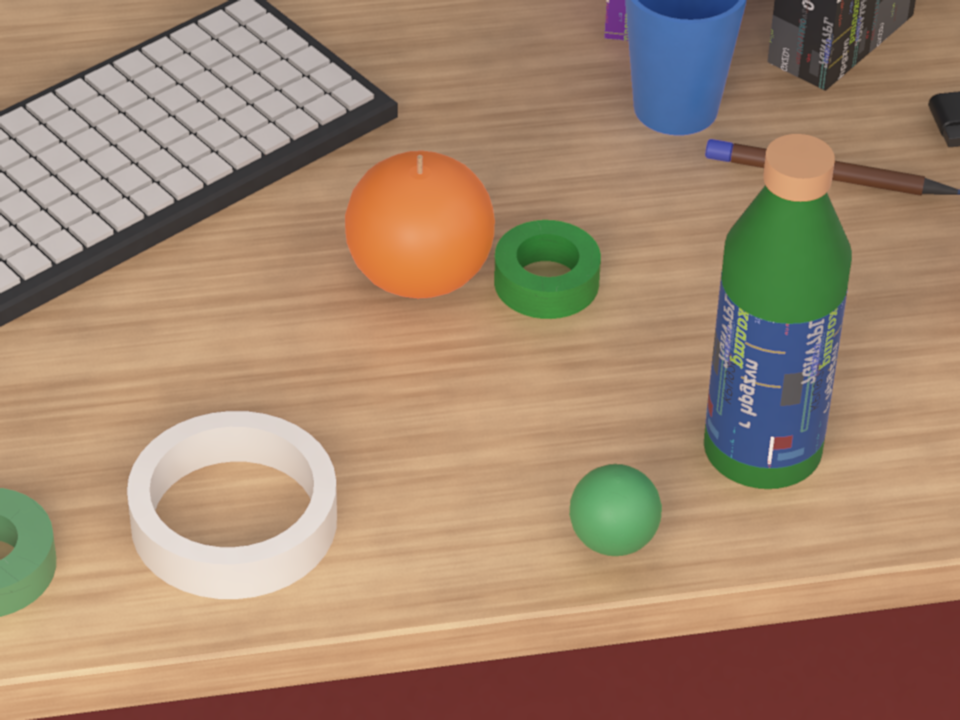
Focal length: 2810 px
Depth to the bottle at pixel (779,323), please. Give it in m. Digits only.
1.26
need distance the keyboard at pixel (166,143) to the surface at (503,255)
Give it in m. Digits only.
0.20
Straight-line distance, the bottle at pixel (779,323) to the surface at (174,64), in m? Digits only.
0.43
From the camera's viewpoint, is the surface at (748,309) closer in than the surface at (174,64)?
Yes.
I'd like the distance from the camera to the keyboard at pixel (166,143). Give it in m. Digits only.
1.48
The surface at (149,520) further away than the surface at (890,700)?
No.
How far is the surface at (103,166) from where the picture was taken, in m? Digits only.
1.47
